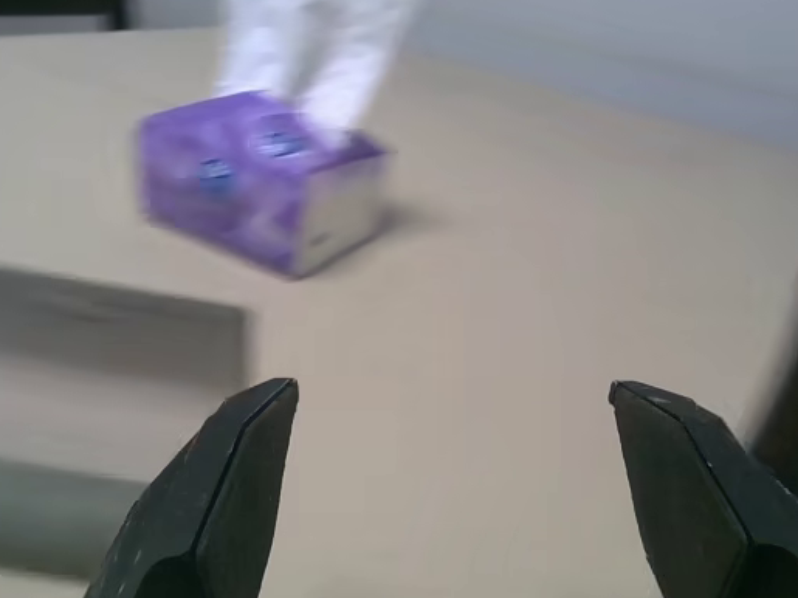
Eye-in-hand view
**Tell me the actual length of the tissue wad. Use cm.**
about 15.3 centimetres

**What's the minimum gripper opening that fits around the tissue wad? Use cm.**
about 8.6 centimetres

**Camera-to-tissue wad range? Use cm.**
about 33.6 centimetres

